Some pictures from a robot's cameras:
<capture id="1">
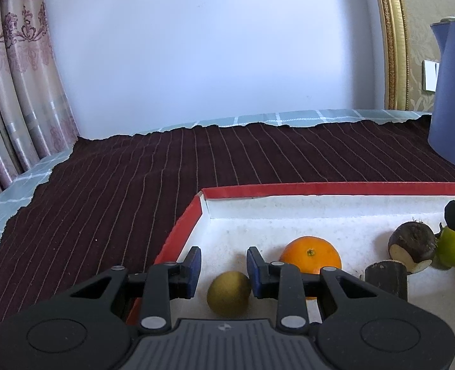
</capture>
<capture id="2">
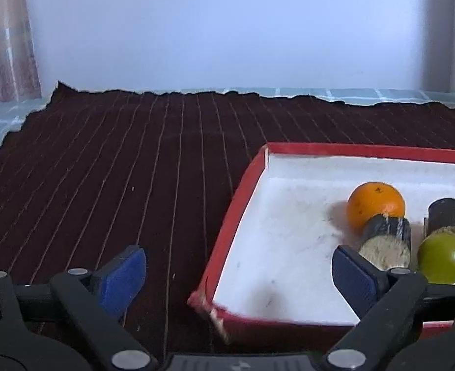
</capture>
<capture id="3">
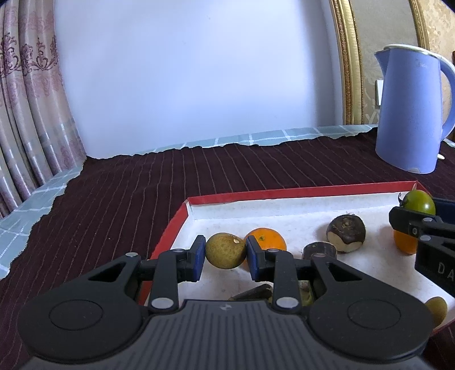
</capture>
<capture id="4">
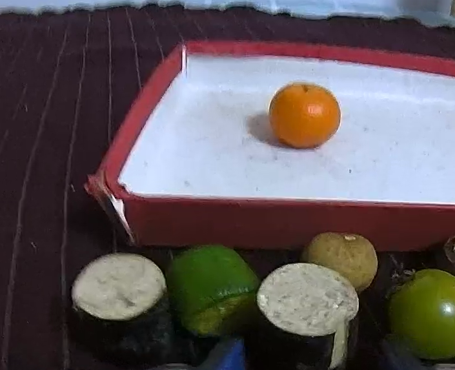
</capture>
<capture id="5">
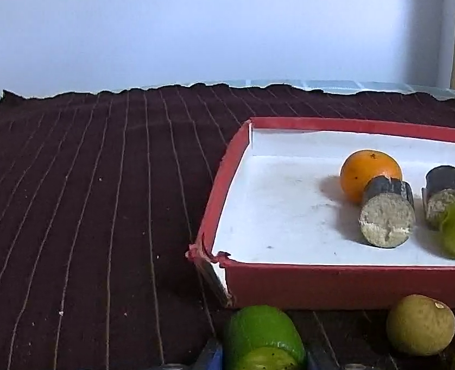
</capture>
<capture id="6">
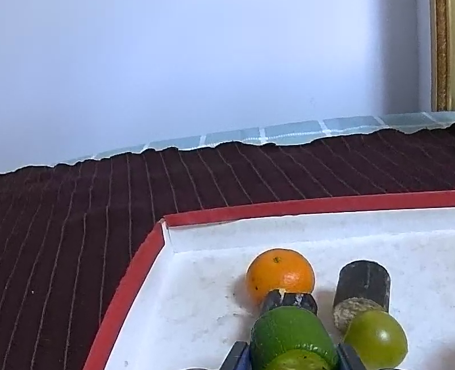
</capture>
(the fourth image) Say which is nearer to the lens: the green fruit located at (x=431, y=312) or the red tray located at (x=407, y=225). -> It looks like the green fruit is nearer.
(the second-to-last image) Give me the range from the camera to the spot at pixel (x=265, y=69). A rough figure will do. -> I'd estimate 90 cm.
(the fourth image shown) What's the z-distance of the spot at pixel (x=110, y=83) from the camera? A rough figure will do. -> The camera is 39 cm from the spot at pixel (x=110, y=83).
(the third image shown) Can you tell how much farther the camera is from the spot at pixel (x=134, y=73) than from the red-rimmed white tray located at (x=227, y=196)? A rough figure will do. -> Approximately 48 cm.
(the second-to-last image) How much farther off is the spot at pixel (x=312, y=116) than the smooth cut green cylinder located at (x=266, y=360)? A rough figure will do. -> Around 34 cm, I think.
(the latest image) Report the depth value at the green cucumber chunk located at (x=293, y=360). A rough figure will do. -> Depth: 13 cm.
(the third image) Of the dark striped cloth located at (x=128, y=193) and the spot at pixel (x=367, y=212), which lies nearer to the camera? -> It looks like the spot at pixel (x=367, y=212) is nearer.
